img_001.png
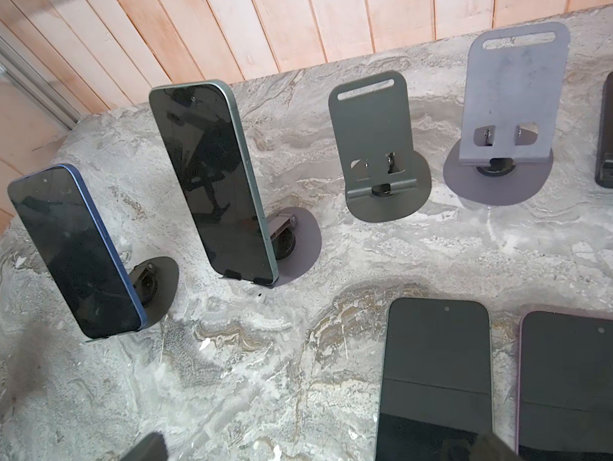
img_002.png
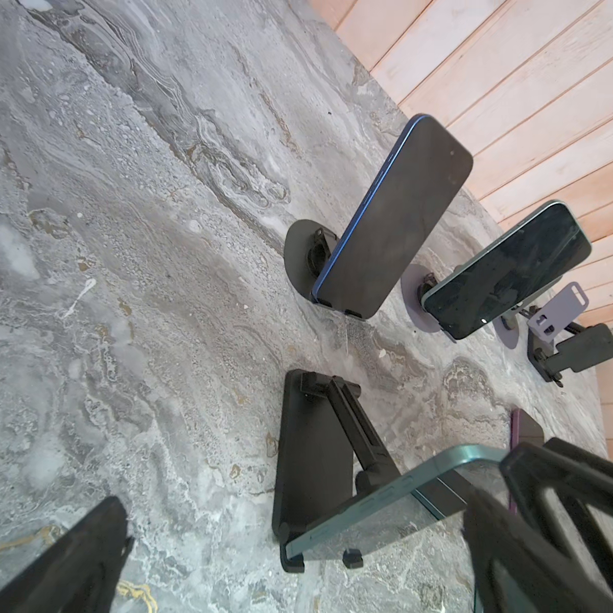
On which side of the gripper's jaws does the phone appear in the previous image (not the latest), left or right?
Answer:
Left.
